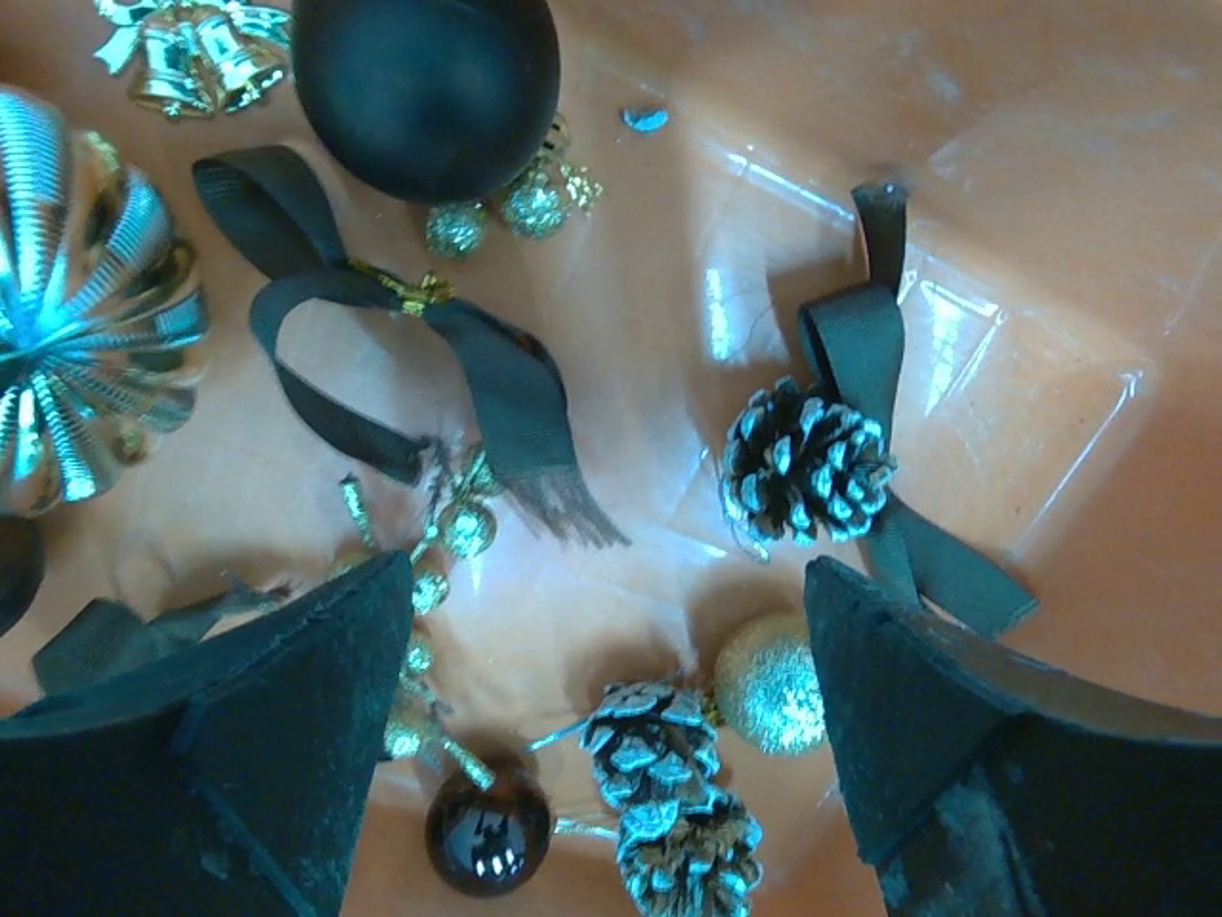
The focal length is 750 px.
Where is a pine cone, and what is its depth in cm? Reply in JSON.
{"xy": [808, 463], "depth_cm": 16.5}
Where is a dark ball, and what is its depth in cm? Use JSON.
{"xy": [430, 96], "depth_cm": 11.9}
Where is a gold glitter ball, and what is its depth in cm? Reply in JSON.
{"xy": [766, 682], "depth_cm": 19.3}
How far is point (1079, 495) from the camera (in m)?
0.21
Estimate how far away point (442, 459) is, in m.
0.19
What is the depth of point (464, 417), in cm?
19.3
